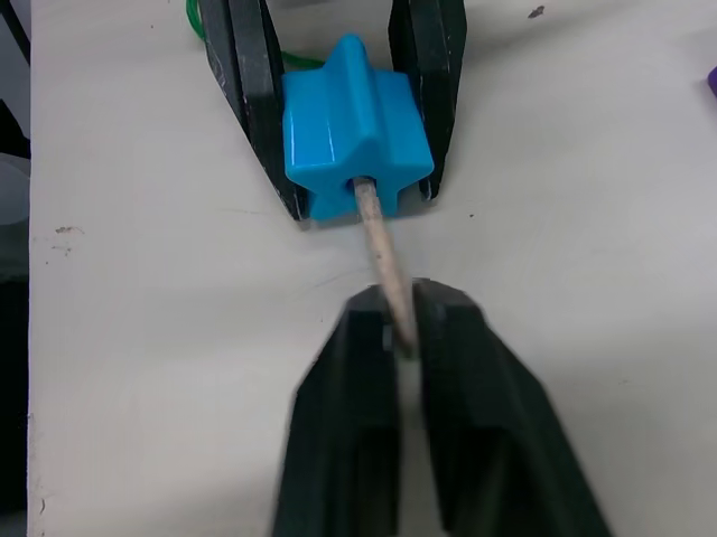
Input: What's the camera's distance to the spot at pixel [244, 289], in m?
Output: 0.107m
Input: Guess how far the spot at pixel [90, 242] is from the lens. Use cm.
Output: 11.6cm
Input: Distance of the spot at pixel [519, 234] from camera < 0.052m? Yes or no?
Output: no
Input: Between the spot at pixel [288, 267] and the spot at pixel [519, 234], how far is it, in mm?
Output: 57mm
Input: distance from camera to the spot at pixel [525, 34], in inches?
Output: 5.3in
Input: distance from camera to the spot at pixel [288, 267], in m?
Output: 0.109m
